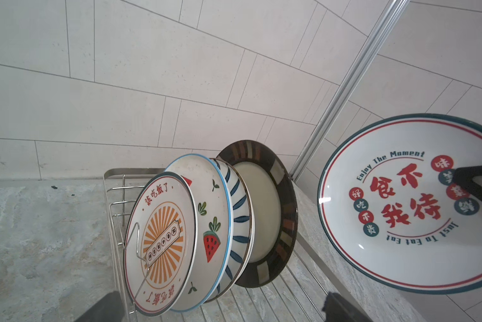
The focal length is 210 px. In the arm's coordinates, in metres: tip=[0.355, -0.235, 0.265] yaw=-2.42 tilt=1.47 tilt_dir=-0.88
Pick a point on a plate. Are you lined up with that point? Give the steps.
Plate: at (413, 231)
Where the gripper would land if lowered straight down: below the picture
Error right in the picture: about 0.257 m
Error up in the picture: about 0.135 m
Picture right, in the arm's axes = (cos(yaw), sin(yaw)) = (cos(-2.42), sin(-2.42)) = (-0.751, -0.661)
Picture up, in the arm's axes = (-sin(yaw), cos(yaw)) = (0.661, -0.751)
Move = error right * picture right + error up * picture up = 0.257 * (-0.751, -0.661) + 0.135 * (0.661, -0.751) = (-0.104, -0.271) m
Goal = tip + move = (0.355, -0.235) + (-0.104, -0.271) = (0.251, -0.506) m
Distance to move = sqrt((-0.104)^2 + (-0.271)^2) = 0.290 m
Lined up (within 0.02 m)? 0.290 >= 0.02, so no
